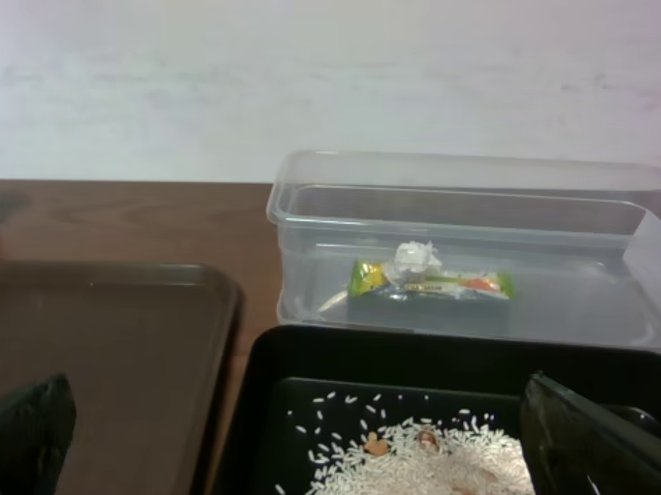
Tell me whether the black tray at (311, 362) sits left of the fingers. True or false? false
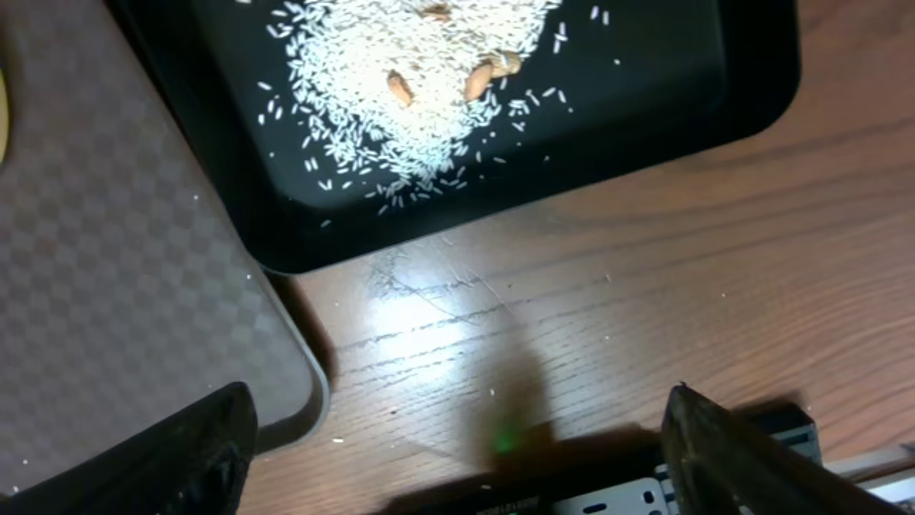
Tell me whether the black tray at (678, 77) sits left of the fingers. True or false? false
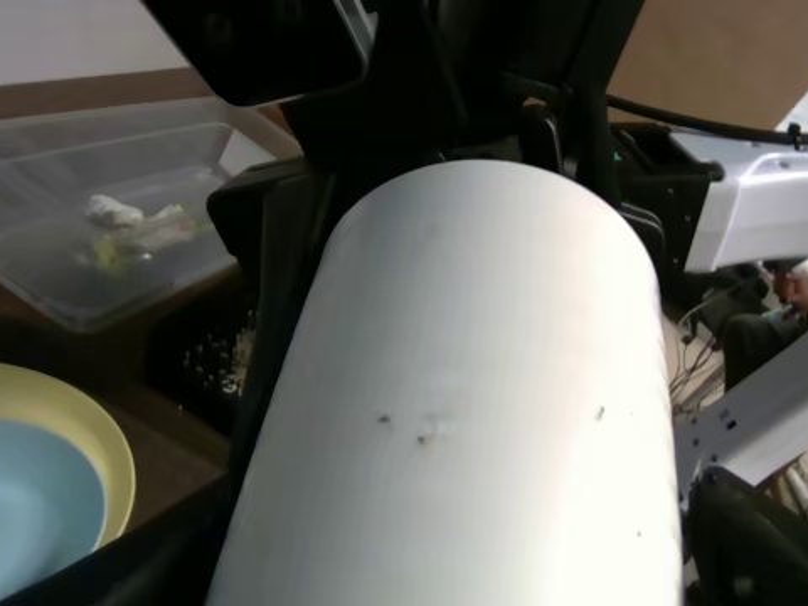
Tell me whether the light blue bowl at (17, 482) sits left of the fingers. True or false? true
